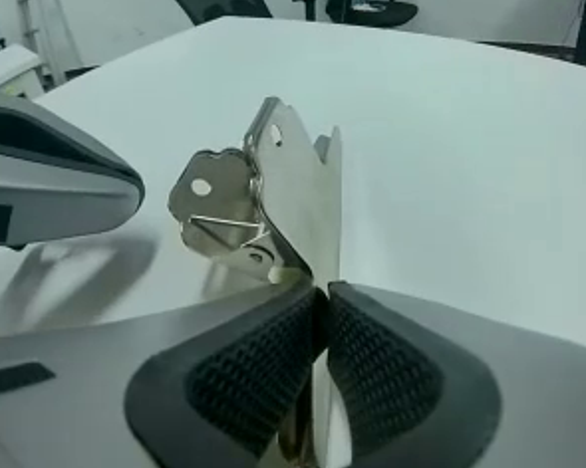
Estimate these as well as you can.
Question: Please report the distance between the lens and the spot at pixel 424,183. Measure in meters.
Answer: 0.19 meters

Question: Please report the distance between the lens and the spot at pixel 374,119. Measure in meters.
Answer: 0.24 meters

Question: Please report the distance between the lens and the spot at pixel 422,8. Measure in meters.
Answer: 1.73 meters

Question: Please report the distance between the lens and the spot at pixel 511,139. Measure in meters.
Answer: 0.20 meters

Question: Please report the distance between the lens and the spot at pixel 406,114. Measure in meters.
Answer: 0.24 meters

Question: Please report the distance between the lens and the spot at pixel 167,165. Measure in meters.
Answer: 0.23 meters

